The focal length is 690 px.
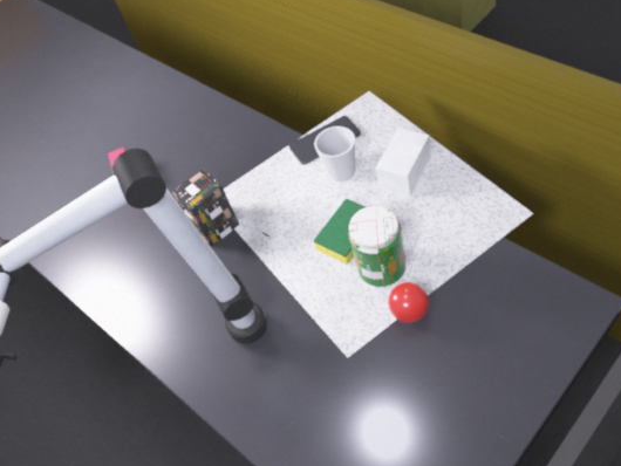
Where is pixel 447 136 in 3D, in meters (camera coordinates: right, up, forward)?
(0.329, 0.233, 1.664)

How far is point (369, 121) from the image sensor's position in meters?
1.490

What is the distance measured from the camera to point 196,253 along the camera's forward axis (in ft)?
3.320

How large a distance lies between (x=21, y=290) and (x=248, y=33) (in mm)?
1143

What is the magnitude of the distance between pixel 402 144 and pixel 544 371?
49.9 centimetres

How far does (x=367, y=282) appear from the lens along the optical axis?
4.083 ft

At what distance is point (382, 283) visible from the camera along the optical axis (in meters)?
1.229

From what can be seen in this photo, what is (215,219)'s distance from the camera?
1332 mm

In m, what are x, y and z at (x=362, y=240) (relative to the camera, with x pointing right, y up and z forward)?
(0.087, -0.013, 1.147)

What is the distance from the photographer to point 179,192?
51.27 inches

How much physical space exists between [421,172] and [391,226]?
0.256 m

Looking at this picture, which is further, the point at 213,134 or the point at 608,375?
the point at 213,134

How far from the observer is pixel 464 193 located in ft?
4.363

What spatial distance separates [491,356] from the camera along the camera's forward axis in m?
1.131

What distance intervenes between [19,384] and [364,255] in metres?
1.389

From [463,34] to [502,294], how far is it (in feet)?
1.784

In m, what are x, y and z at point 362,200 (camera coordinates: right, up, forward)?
(0.103, 0.064, 1.367)

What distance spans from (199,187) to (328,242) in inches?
10.43

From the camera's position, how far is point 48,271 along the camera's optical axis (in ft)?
4.648
